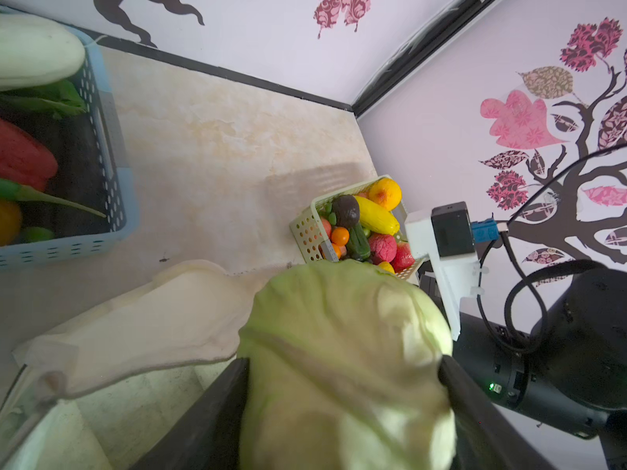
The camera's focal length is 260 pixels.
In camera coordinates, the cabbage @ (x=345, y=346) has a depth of 8.0 cm.
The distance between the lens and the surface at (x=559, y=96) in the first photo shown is 48.3 cm.
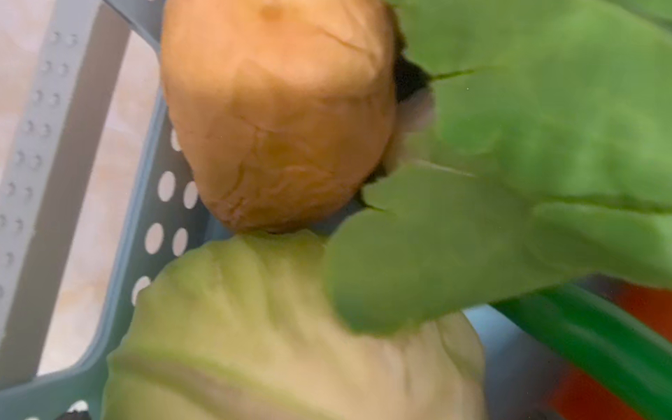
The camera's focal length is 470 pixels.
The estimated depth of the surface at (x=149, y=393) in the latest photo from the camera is 8.8 cm.
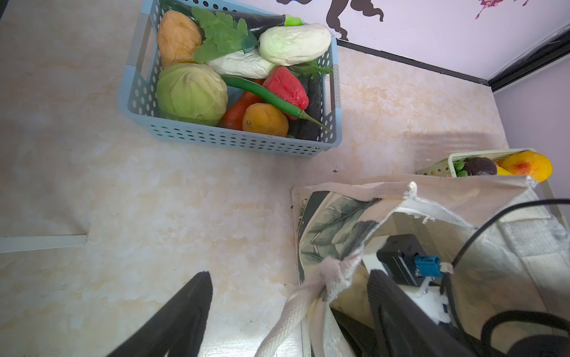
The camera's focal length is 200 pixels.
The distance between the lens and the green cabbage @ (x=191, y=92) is 25.5 cm.
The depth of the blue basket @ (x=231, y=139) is 29.4 cm.
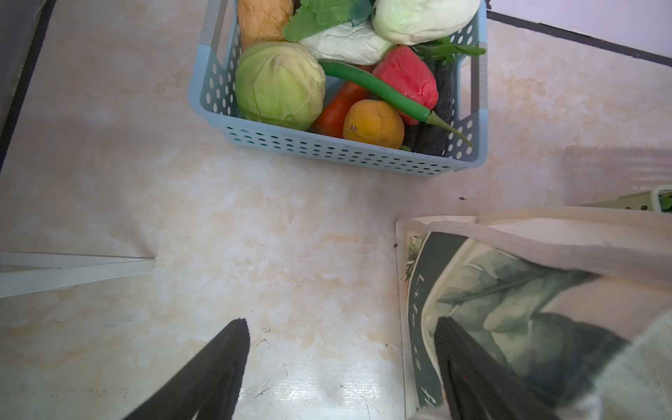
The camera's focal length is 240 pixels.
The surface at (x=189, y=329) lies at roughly 24.9 cm from the camera.
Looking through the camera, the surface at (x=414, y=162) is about 26.5 cm away.
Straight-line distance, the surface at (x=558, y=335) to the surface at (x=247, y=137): 26.8 cm.
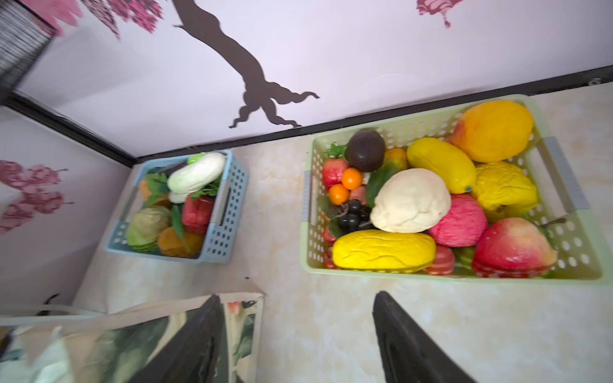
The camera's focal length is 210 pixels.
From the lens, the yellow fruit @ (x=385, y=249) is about 25.6 cm away.
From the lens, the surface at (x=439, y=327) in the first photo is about 9.0 cm away.
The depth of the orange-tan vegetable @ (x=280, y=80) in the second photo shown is 9.7 cm.
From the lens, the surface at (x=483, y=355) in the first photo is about 19.4 cm away.
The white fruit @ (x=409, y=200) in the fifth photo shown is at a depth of 23.6 cm.
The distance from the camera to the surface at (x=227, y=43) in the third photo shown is 27.9 cm.
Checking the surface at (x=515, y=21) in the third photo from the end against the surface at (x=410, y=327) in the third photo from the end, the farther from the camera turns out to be the surface at (x=515, y=21) in the third photo from the end.
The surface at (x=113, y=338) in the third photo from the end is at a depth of 24.3 cm.
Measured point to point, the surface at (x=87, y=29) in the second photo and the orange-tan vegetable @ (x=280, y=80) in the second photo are 4.4 cm apart.
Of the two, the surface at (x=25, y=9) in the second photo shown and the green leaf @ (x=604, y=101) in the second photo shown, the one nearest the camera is the green leaf @ (x=604, y=101) in the second photo shown.
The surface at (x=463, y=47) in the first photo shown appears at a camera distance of 58.9 cm.
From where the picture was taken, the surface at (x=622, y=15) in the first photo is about 40.5 cm away.
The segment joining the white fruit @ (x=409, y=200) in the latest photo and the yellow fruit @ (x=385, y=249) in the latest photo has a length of 6.3 cm.
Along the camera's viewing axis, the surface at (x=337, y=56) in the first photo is 61.4 cm out.
